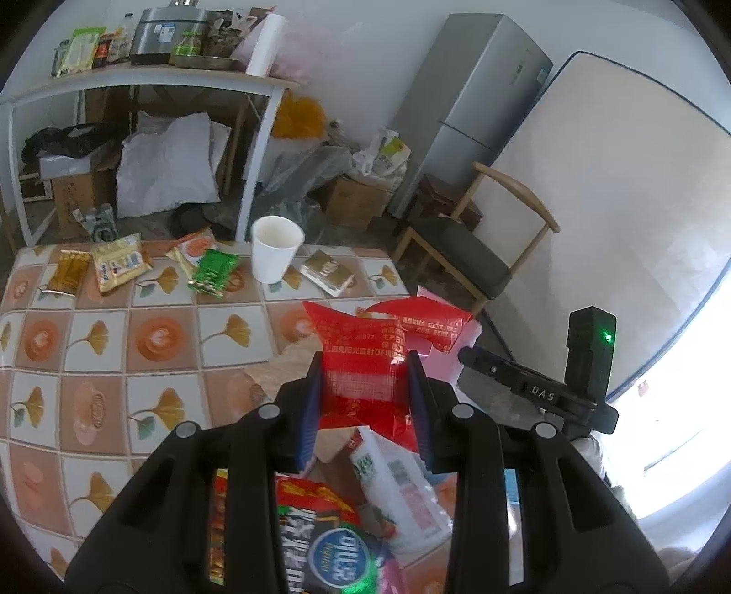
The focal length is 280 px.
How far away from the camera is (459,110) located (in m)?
1.345

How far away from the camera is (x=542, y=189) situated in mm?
1232

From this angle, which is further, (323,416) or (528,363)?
(528,363)

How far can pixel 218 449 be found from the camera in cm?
6.3

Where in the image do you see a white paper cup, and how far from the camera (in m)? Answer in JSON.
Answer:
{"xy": [273, 249], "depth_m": 0.350}

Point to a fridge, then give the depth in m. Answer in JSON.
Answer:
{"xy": [470, 105], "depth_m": 1.326}

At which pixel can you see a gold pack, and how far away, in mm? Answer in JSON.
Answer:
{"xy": [327, 271], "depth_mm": 441}

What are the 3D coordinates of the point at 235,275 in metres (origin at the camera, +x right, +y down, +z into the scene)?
(-0.201, -0.025, 0.392)

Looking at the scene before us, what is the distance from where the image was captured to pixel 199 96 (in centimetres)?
109.4

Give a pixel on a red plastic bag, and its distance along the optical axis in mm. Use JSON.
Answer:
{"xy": [360, 347], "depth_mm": 108}

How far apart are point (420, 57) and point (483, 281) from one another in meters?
1.793

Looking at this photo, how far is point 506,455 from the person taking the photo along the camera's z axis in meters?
0.062

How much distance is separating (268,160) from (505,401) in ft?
5.543

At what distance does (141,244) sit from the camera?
326 mm

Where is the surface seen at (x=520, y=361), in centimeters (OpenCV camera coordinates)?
(79.8, 36.3, 127.5)

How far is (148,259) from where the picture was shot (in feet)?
1.054

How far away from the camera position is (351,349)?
0.354 ft

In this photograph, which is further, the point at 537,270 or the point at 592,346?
the point at 537,270

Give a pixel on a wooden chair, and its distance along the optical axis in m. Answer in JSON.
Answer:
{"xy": [475, 246], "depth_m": 1.058}

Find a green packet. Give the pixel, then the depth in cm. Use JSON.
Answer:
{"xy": [212, 271], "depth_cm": 33.7}

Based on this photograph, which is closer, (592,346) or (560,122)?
(592,346)

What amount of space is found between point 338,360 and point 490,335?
1473 millimetres

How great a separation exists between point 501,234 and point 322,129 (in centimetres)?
123.9
